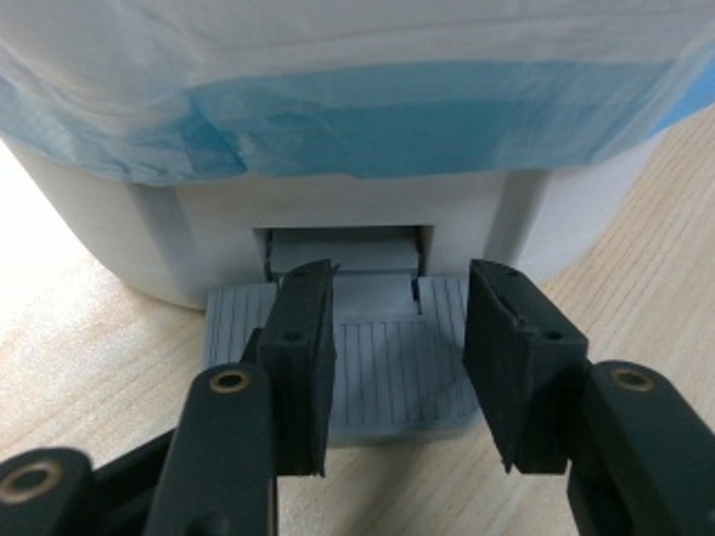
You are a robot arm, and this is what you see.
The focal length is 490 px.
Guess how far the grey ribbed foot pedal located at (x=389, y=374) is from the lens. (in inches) It's roughly 3.8 inches from the lens.
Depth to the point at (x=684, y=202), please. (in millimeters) About 162 millimeters from the camera.
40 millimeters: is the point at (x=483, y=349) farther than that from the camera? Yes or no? Yes.
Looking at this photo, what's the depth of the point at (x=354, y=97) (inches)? The depth is 2.5 inches.
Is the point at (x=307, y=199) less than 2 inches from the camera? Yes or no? No.
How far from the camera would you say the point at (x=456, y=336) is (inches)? Depth: 4.0 inches.
